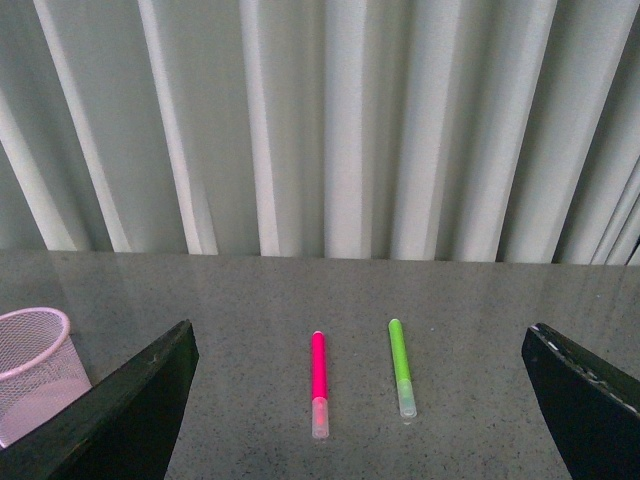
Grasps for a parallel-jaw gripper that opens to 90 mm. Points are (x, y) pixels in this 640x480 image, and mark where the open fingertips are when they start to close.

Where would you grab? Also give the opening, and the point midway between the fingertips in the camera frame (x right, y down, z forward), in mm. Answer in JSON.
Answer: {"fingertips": [[383, 365], [416, 365]], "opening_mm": 37, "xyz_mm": [89, 135, 444]}

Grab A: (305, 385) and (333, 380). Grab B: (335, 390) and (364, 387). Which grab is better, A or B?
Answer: A

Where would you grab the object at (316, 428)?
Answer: [[302, 380], [336, 380]]

